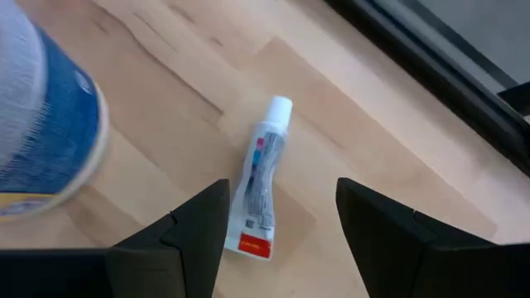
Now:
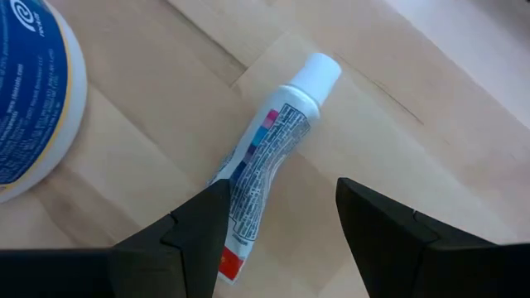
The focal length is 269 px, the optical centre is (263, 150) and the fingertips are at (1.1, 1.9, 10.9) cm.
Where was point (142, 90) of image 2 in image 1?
[150, 131]
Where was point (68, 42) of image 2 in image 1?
[100, 99]
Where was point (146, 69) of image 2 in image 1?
[153, 115]
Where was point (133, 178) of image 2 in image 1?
[144, 194]
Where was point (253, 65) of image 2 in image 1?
[228, 111]
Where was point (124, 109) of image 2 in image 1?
[137, 144]
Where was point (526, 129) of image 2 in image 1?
[413, 154]
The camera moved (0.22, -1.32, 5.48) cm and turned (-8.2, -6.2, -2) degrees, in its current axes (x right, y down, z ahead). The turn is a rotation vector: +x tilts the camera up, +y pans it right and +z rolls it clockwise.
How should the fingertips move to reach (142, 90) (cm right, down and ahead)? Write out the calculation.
Match in image 1: (150, 131)
Lens distortion: small
Corrected for the turn = (150, 131) rotated by (8.2, 6.2, 2) degrees = (182, 90)
Shift in x = 182 - 142 = 40 px
Pixels from centre = 182 - 263 = -81 px
Depth = (focal length · move right - pixels from centre · move ahead) / shift = (269 · 0.22 - (-81) · 5.48) / 40 = (59.18 - (-443.88)) / 40 = 503.06 / 40 = 12.6 cm
Right of the camera = (x - centre x) · depth / focal length = (142 - 263) · 12.6 / 269 = -5.7 cm
Down from the camera = (y - centre y) · depth / focal length = (90 - 150) · 12.6 / 269 = -2.8 cm
Offset = (right, down, depth) - fingertips = (-5.7, -2.8, 12.6) - (1.1, 1.9, 10.9) = (-6.8, -4.7, 1.7) cm
Would the fingertips close on that exact spot? no
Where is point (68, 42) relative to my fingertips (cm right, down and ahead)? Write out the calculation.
Match in image 1: (100, 99)
Lens distortion: small
Corrected for the turn = (100, 99) rotated by (8.2, 6.2, 2) degrees = (135, 57)
Shift in x = 135 - 68 = 67 px
Pixels from centre = 135 - 263 = -128 px
Depth = (focal length · move right - pixels from centre · move ahead) / shift = (269 · 0.22 - (-128) · 5.48) / 67 = (59.18 - (-701.44)) / 67 = 760.62 / 67 = 11.4 cm
Right of the camera = (x - centre x) · depth / focal length = (68 - 263) · 11.4 / 269 = -8.3 cm
Down from the camera = (y - centre y) · depth / focal length = (42 - 150) · 11.4 / 269 = -4.6 cm
Offset = (right, down, depth) - fingertips = (-8.3, -4.6, 11.4) - (1.1, 1.9, 10.9) = (-9.4, -6.5, 0.5) cm
Would the fingertips close on that exact spot? no
